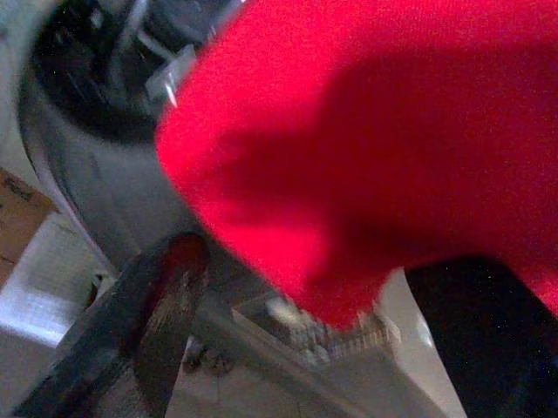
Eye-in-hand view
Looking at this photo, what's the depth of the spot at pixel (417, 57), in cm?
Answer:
roughly 6.4 cm
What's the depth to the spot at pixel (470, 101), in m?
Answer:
roughly 0.062 m
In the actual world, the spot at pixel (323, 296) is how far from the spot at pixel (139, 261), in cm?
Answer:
roughly 4.2 cm
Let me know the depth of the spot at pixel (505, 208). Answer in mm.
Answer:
roughly 66 mm
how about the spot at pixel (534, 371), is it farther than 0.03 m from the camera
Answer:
yes
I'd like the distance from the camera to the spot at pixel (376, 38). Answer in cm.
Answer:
roughly 6.5 cm
